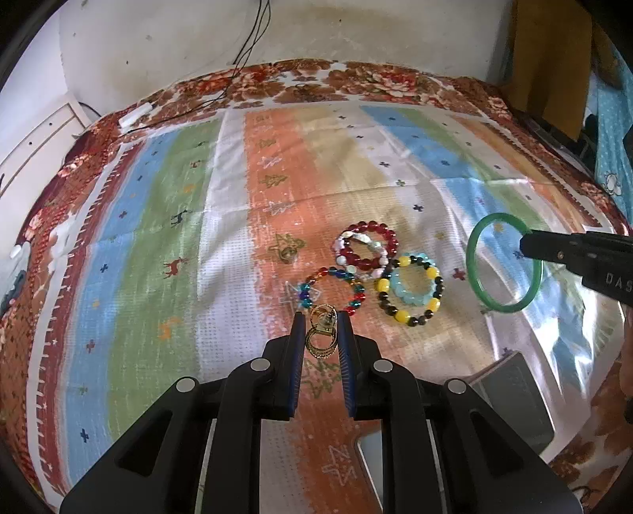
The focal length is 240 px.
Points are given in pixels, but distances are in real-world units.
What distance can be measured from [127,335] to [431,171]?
1.696 ft

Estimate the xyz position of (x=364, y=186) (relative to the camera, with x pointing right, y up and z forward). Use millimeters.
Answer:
(66, 114, 352)

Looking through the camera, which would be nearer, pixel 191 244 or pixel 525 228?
pixel 525 228

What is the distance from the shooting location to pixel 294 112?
541mm

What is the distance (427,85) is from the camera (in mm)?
720

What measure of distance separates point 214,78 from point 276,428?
1051 millimetres

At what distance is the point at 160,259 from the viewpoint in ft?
0.848

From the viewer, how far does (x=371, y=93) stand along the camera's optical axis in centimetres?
67.6

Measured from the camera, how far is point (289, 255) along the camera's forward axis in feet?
0.892

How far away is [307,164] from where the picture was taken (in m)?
0.385

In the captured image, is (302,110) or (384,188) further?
(302,110)

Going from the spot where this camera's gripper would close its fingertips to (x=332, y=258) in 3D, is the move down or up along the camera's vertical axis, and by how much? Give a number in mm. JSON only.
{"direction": "up", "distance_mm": 38}

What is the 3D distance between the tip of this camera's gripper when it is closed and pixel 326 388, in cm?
9.3

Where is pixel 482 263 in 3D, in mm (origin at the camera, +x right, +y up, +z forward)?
(213, -2, 269)

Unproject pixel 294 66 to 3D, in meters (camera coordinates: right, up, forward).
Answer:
(-0.100, 0.743, 0.702)

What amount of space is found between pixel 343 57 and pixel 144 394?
1.151m

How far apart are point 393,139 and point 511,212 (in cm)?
28.6

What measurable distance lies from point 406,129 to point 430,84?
1.692 ft

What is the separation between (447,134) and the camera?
52.7cm

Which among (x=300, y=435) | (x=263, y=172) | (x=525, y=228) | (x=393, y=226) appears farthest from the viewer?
(x=263, y=172)

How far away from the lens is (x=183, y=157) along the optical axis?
409mm

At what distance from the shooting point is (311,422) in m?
0.167

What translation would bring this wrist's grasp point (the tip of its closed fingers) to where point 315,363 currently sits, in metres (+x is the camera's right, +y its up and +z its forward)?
(-0.005, -0.055, 0.071)

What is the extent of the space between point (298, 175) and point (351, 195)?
0.094 metres

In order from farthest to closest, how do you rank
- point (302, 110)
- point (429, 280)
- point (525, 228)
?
1. point (302, 110)
2. point (429, 280)
3. point (525, 228)

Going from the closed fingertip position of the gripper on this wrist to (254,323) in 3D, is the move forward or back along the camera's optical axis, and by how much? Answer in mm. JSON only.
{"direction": "forward", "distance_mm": 89}

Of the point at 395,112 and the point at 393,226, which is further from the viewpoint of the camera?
the point at 395,112
